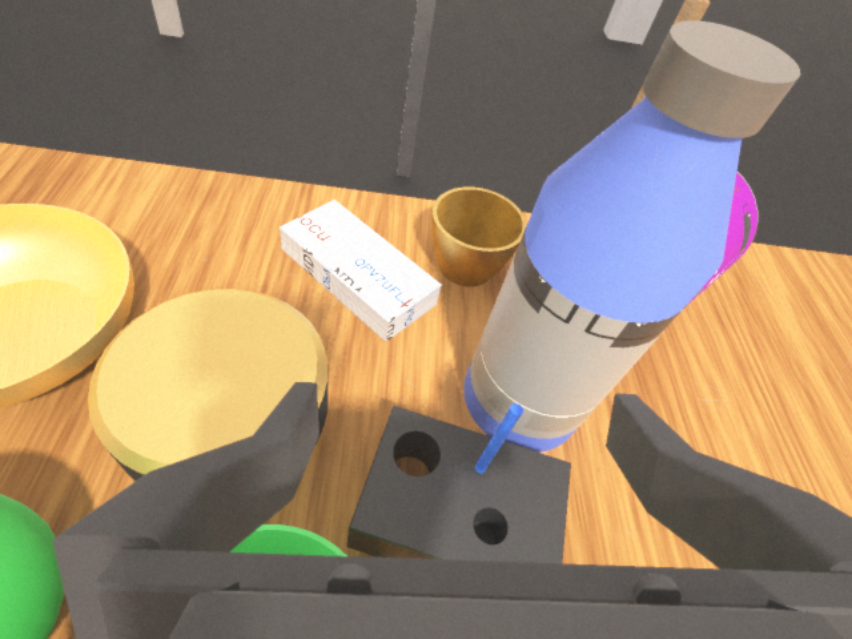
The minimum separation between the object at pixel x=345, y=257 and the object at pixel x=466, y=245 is 0.5 inches.
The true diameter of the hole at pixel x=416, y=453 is 0.7 inches.
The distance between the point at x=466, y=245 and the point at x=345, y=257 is 2.5 inches.
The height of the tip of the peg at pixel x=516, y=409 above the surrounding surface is 1.9 inches.
